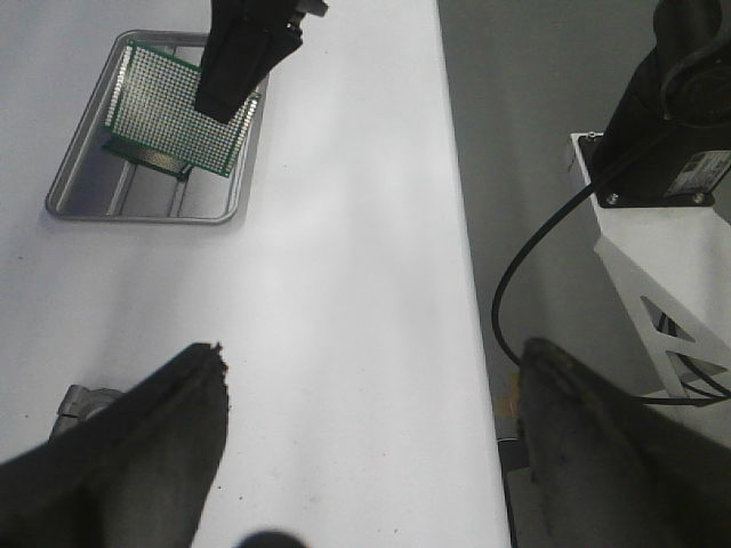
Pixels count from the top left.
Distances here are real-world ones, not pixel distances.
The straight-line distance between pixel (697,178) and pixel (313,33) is 386 mm.
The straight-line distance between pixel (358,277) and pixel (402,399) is 97 mm.
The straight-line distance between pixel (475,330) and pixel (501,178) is 1130 mm.
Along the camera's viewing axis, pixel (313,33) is 589 mm out.
